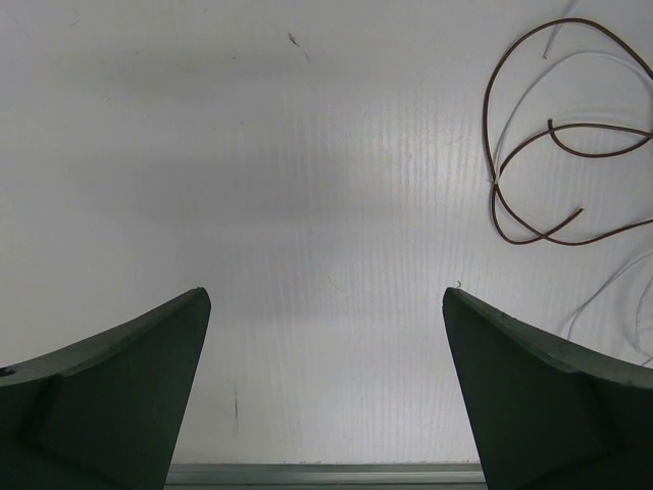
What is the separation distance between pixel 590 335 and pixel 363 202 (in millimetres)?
170

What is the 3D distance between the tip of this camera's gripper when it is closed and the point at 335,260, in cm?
9.2

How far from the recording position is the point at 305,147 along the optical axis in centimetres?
22.3

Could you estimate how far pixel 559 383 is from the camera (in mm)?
75

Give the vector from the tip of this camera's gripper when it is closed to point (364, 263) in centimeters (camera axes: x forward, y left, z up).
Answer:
(9.1, -2.3, 1.0)

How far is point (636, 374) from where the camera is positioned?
7.1 centimetres

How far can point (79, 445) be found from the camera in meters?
0.07

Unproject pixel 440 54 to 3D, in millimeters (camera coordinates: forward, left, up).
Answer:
(211, -59, 104)

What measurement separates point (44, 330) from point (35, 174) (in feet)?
0.32

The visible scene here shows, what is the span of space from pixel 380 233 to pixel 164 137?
133 mm

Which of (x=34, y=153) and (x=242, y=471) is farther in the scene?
(x=242, y=471)

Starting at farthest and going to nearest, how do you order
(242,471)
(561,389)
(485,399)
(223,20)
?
1. (242,471)
2. (223,20)
3. (485,399)
4. (561,389)

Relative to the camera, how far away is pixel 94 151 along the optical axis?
223 mm

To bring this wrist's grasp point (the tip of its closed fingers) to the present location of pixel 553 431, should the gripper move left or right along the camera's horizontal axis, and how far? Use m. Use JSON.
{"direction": "right", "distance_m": 0.045}

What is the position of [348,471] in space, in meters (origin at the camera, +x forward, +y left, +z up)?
(0.282, -0.014, -0.156)

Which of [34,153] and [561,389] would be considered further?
[34,153]

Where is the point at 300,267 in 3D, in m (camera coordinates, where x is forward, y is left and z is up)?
(0.241, 0.017, -0.010)

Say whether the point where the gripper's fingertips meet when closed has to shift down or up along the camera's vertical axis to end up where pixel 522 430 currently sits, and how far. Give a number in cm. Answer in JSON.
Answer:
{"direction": "down", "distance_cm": 2.3}

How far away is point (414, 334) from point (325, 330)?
5.6 centimetres

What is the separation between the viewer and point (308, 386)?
10.37 inches

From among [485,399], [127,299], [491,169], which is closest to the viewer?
[485,399]

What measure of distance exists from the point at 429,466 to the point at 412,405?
0.172 feet

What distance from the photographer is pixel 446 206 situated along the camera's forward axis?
0.23 meters

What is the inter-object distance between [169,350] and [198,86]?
15.6 cm

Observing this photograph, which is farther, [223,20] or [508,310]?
[508,310]

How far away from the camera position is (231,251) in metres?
0.24

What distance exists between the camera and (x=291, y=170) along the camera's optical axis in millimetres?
226
